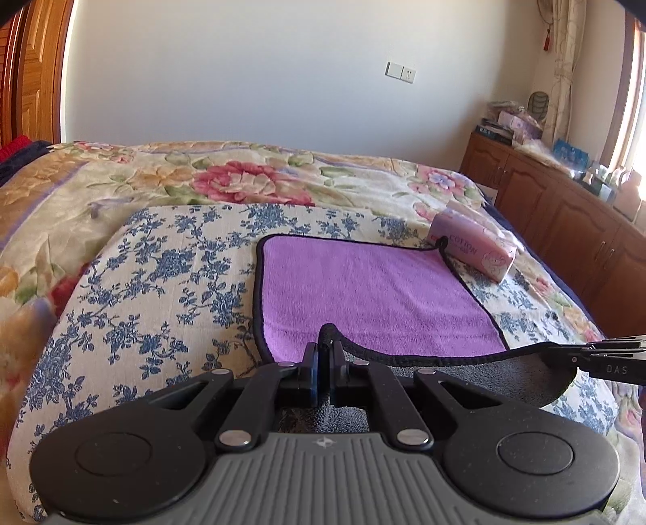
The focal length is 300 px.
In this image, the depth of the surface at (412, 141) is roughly 155.9 centimeters.
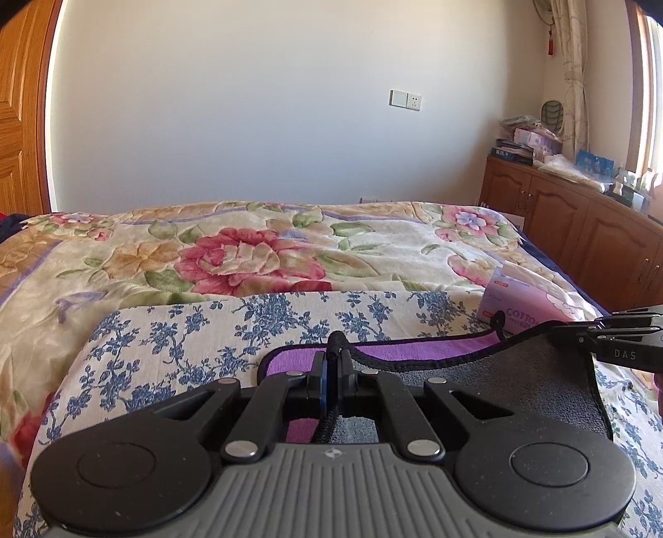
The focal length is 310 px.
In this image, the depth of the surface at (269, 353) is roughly 28.5 centimeters.
